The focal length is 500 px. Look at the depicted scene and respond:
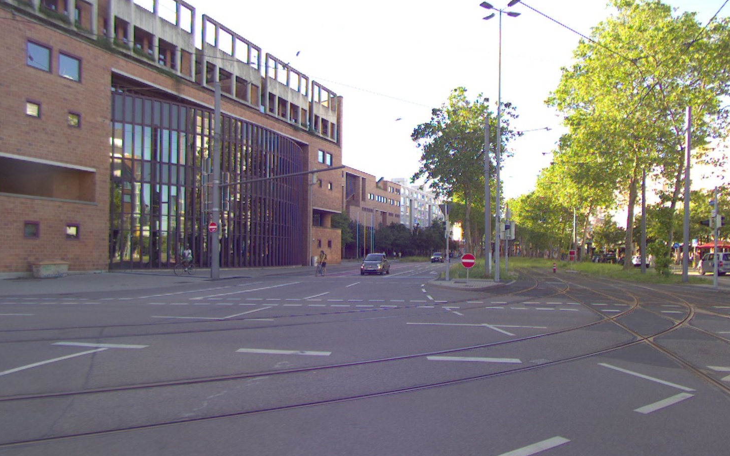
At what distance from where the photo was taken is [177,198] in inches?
1410

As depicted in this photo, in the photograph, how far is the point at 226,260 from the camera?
38.7 m

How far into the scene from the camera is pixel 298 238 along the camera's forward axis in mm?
51045

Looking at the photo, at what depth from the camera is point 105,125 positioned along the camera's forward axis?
32598 mm

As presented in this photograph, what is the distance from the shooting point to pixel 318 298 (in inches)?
541

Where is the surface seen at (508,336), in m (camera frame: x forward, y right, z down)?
(8.02, 2.34, 1.71)

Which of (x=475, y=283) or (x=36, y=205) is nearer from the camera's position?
(x=475, y=283)

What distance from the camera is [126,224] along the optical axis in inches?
1337

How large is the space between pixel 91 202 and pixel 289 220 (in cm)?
1870

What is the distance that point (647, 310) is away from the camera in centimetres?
1199

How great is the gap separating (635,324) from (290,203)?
132 feet

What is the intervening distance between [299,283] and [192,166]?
796 inches

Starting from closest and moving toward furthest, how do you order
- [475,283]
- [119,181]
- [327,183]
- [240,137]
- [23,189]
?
[475,283], [23,189], [119,181], [240,137], [327,183]

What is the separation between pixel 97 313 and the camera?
9.78 metres

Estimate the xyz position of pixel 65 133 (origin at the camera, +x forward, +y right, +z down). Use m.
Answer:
(30.06, -18.06, -5.42)

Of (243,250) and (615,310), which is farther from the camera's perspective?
(243,250)

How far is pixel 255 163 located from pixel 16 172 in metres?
16.5

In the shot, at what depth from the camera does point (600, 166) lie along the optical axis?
135 feet

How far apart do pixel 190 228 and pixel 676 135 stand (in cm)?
3243

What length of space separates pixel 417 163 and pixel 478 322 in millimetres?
38628

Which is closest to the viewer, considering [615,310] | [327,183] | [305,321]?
[305,321]

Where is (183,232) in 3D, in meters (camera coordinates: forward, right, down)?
(36.10, -13.25, 0.33)

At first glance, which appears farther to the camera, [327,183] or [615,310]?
[327,183]
